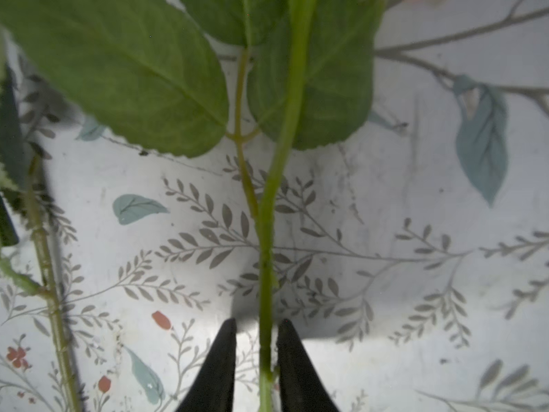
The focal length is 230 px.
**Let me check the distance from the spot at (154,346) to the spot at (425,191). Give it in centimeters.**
12.7 cm

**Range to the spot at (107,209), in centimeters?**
8.9 cm

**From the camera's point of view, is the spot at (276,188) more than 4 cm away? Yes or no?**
yes

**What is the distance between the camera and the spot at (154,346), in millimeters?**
103 mm

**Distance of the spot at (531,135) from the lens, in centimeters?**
7.8 cm

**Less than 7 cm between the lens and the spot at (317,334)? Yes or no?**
no

